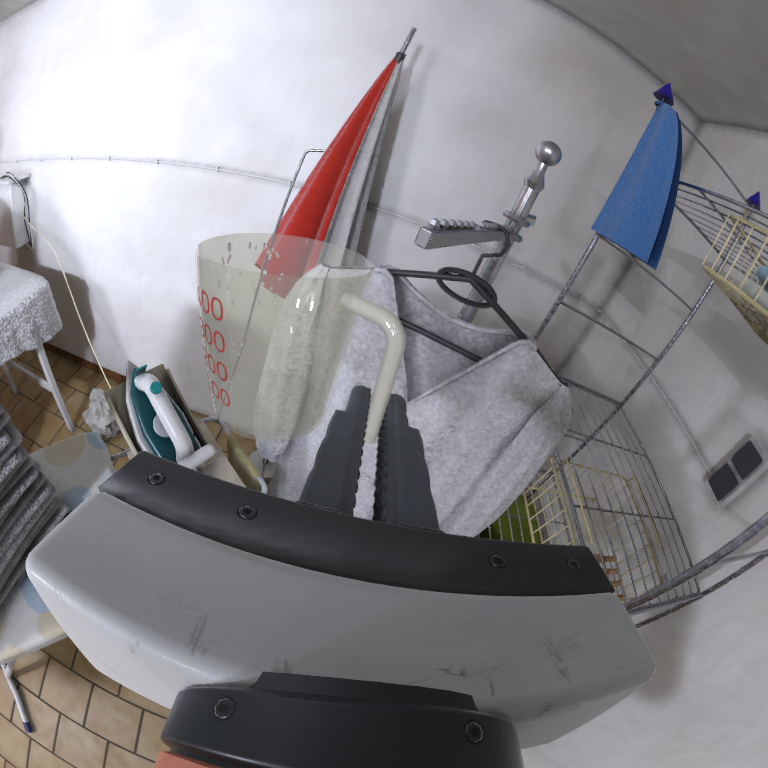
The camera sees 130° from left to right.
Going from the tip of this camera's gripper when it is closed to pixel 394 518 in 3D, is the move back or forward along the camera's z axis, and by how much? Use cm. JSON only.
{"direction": "back", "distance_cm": 11.3}

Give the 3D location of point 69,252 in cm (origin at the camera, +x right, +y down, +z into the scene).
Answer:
(-151.2, -63.2, 103.7)

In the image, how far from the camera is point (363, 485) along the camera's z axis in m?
0.654

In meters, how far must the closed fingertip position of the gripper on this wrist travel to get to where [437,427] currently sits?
0.326

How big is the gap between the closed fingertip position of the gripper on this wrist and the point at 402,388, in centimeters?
31.7

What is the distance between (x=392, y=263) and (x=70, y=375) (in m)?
1.964

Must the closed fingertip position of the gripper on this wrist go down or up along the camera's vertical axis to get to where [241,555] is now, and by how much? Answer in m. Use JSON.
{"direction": "down", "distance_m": 0.017}

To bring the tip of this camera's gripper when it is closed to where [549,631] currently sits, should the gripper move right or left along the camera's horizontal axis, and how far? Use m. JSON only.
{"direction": "right", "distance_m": 0.038}

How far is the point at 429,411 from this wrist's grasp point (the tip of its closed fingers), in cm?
31.8

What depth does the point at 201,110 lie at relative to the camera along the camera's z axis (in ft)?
2.415

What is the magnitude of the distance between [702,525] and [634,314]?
2.347 feet

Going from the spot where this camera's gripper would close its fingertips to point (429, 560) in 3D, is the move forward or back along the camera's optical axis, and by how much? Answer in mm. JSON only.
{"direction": "back", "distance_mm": 141}

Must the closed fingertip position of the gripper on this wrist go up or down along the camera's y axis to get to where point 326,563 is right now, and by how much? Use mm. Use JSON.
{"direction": "down", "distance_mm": 20}

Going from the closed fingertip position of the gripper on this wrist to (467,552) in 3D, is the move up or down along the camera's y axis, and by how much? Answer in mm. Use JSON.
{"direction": "down", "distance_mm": 25}

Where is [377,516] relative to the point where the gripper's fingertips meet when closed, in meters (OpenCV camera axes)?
(0.003, 0.031, -0.096)

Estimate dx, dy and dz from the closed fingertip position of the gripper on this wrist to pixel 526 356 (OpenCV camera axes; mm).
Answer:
(197, -52, 219)

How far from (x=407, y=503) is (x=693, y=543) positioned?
0.886 meters

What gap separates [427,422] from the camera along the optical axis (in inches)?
20.54

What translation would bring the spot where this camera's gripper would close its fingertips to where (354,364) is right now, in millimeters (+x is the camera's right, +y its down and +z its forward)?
(-39, -44, 295)

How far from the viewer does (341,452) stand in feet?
0.400
